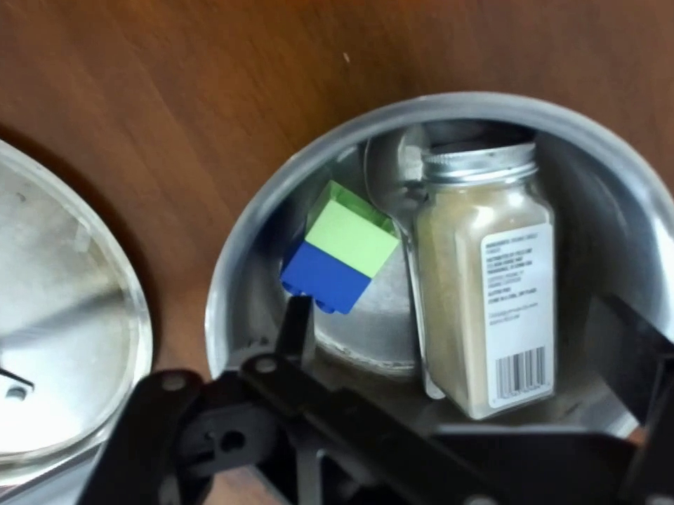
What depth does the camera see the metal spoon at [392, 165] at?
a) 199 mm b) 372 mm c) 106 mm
a
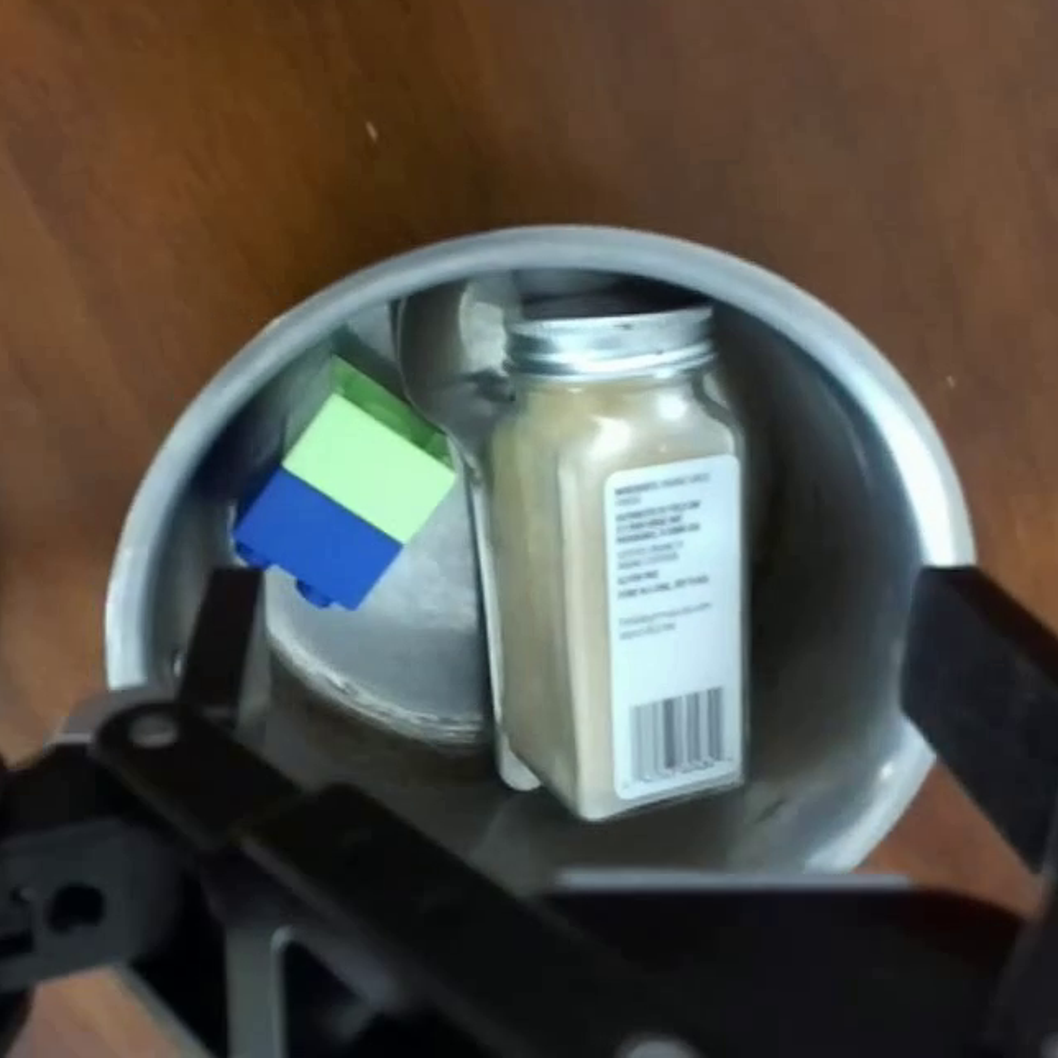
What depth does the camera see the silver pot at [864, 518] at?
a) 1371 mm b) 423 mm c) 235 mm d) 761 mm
c
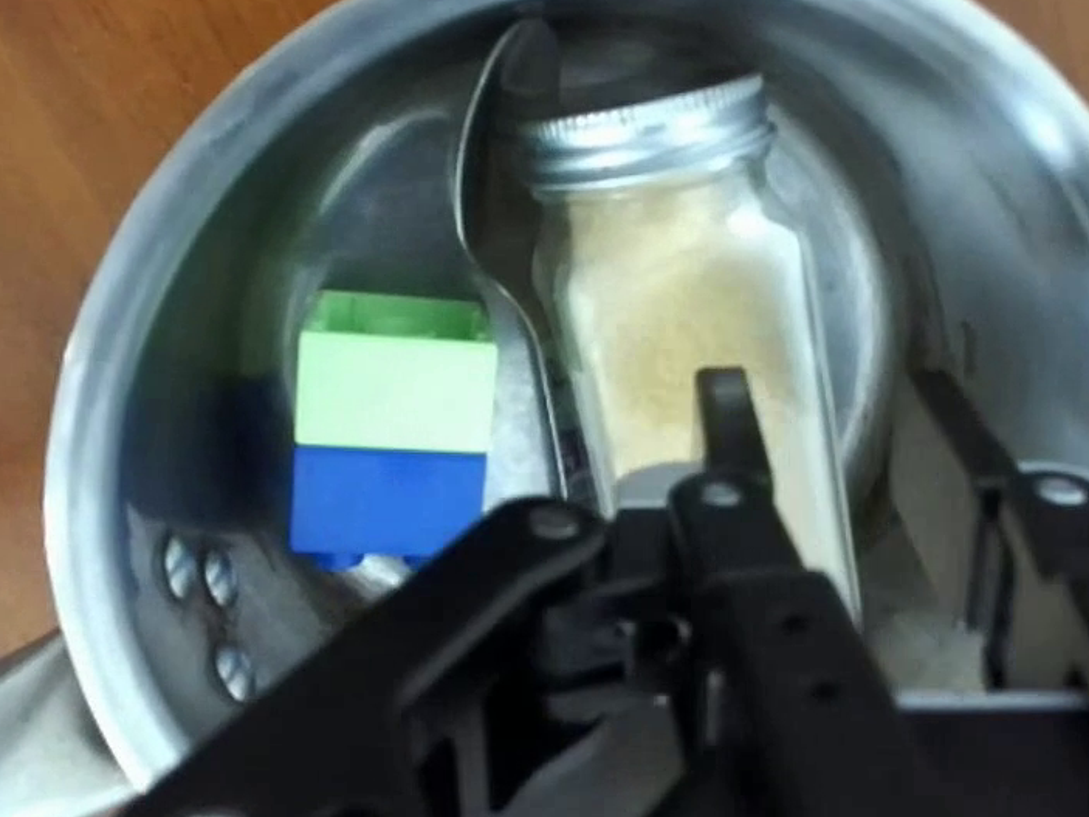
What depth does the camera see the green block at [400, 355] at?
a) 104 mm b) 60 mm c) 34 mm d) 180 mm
d
